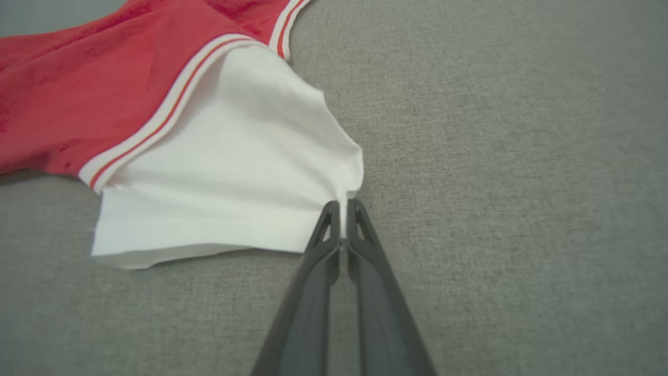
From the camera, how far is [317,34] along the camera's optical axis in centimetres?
19.0

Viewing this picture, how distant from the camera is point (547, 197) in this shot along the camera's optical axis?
10.7 centimetres

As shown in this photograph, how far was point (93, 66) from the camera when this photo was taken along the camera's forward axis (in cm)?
18.2

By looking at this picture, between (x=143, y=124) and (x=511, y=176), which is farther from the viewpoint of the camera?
(x=143, y=124)

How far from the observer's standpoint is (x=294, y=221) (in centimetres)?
11.6

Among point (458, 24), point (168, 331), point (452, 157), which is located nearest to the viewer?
point (168, 331)

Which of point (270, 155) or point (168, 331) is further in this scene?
point (270, 155)

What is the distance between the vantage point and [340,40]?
7.13 inches

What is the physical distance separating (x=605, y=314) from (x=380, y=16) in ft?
0.708

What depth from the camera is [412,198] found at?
4.46 inches

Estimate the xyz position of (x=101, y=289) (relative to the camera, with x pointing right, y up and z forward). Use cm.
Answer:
(-10.4, -4.6, 11.1)

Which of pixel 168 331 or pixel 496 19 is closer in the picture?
pixel 168 331

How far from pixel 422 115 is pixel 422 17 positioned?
0.105 m

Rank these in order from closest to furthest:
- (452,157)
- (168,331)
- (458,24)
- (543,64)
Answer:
(168,331) → (452,157) → (543,64) → (458,24)

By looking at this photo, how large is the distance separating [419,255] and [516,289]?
3.7cm

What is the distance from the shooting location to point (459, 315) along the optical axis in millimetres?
92

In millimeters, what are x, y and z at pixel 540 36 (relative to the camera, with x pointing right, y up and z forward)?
(137, 99, 162)

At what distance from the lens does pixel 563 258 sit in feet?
0.315

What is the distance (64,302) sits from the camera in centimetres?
10.9

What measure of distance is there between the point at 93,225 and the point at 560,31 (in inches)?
11.96

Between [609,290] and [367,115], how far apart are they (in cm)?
12.4

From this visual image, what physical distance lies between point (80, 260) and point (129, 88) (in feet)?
0.377

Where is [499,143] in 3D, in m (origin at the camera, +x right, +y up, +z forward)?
(0.080, 0.021, 0.121)
